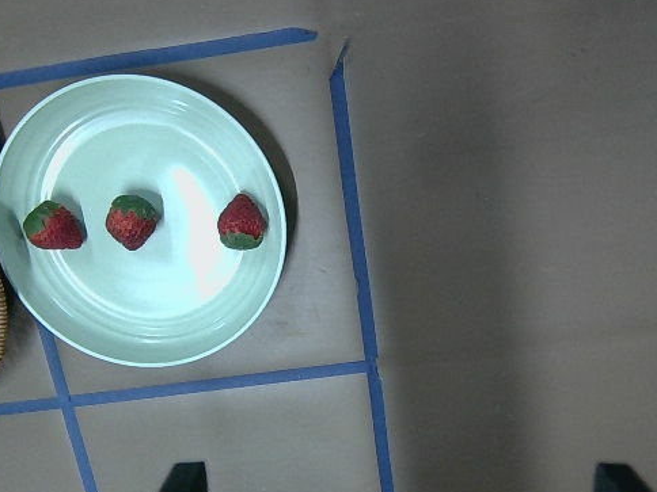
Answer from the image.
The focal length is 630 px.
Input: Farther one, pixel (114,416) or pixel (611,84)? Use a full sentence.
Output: From the camera's viewpoint, the farther of pixel (114,416) and pixel (611,84) is pixel (114,416).
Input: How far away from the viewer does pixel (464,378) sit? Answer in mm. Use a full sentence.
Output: Pixel (464,378) is at a depth of 464 millimeters.
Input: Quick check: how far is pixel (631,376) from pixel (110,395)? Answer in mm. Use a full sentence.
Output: A straight line from pixel (631,376) to pixel (110,395) would be 391 millimeters long.
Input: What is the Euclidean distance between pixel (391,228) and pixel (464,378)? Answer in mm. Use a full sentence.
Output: Pixel (391,228) and pixel (464,378) are 128 millimeters apart.
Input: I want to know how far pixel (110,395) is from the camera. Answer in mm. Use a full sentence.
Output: In camera coordinates, pixel (110,395) has a depth of 473 millimeters.
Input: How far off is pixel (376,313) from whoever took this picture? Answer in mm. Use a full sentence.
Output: The scene depth at pixel (376,313) is 454 millimeters.
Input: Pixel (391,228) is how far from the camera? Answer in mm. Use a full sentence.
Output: Pixel (391,228) is at a depth of 439 millimeters.
